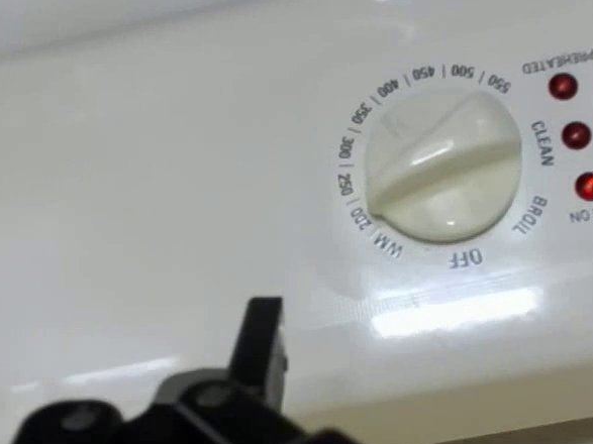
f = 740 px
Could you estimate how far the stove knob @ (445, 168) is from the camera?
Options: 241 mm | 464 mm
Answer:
241 mm
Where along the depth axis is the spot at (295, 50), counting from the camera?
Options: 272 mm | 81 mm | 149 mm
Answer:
272 mm
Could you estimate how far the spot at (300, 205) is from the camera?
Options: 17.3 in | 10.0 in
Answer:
10.0 in
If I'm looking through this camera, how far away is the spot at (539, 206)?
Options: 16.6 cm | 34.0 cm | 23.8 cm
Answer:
23.8 cm
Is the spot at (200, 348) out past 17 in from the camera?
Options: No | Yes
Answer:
No
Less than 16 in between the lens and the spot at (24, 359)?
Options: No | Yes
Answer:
Yes
